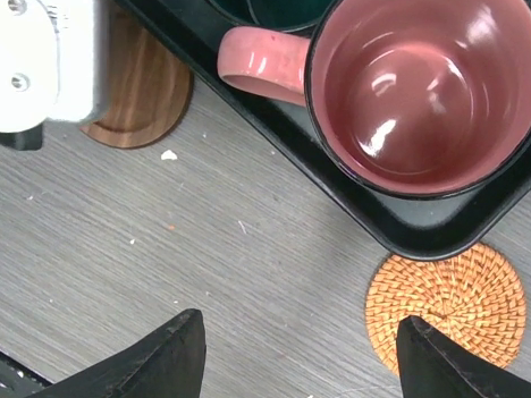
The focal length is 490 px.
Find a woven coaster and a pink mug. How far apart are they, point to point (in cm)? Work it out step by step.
Woven coaster: at (447, 306), depth: about 30.2 cm
Pink mug: at (430, 82), depth: about 27.8 cm
Difference in the image plane: about 13.1 cm
Depth difference = 30.2 - 27.8 = 2.4 cm
Straight-line distance = sqrt(difference in the image plane^2 + depth difference^2) = sqrt(13.1^2 + 2.4^2) = 13.3 cm
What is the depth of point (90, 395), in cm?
8.3
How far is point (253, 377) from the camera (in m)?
0.336
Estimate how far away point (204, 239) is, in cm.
32.2
